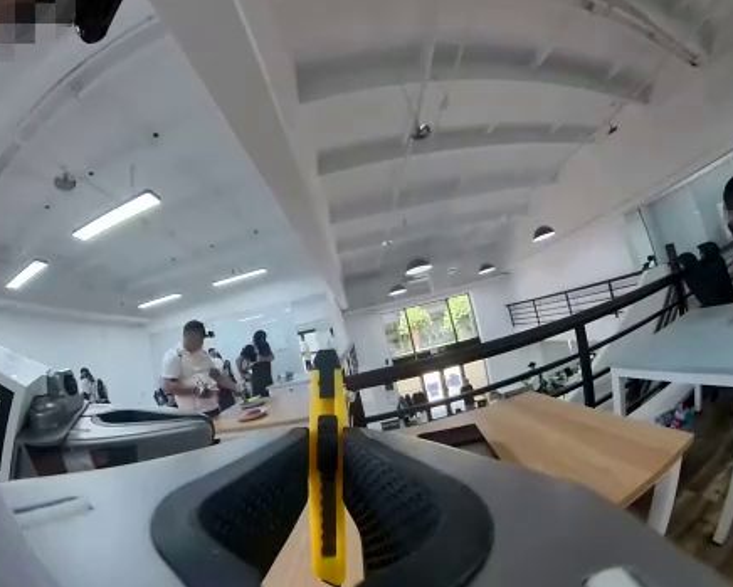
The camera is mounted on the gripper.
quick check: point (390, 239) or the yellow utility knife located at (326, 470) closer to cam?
The yellow utility knife located at (326, 470).
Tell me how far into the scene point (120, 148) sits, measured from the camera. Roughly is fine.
Approx. 1.8m.
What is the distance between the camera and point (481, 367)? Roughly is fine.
Approx. 8.5m.
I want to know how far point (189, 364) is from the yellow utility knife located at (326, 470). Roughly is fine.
Approx. 2.2m.
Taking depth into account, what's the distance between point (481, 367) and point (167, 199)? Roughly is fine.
Approx. 9.7m.
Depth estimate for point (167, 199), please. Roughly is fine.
Approx. 2.9m.
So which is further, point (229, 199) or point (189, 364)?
Point (229, 199).
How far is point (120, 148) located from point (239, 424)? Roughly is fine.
Approx. 3.1m.
